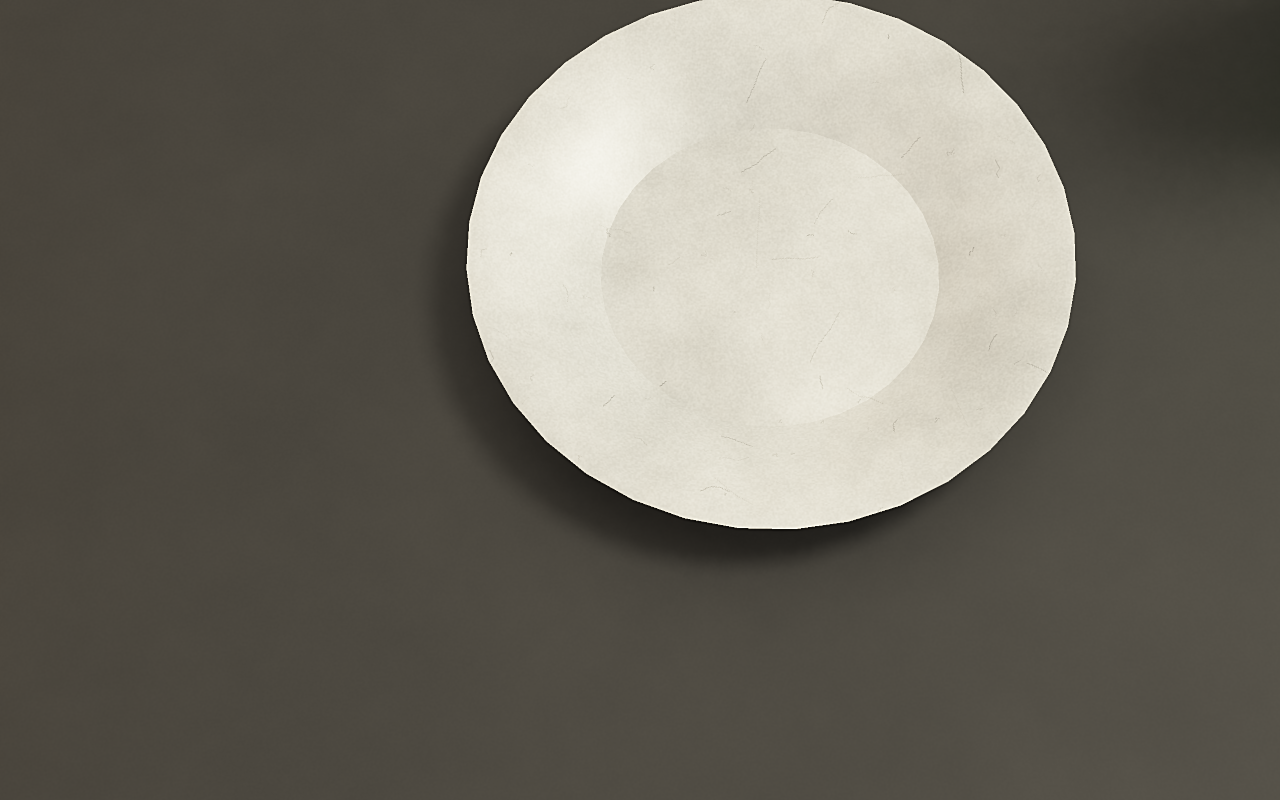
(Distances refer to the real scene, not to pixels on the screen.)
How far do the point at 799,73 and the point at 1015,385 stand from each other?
4.40 inches

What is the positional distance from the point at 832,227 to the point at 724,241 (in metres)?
0.03

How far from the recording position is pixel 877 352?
0.88 metres

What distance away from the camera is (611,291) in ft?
2.93

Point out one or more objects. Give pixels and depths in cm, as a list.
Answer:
- plate (771, 262): 89.5 cm

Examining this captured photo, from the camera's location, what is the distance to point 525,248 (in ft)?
2.91

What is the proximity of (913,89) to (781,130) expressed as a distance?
3.8 centimetres

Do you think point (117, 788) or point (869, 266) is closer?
point (117, 788)

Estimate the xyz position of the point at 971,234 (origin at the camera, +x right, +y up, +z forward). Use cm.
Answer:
(8.8, 4.4, 89.2)

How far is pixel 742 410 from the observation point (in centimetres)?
87.6

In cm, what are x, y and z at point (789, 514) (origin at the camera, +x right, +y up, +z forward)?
(3.8, -2.9, 84.9)

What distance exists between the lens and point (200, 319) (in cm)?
89.5

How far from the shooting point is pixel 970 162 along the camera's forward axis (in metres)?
0.90

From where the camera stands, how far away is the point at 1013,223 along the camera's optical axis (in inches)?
34.99

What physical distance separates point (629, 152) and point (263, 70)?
107 mm

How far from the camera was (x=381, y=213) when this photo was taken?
2.980 feet
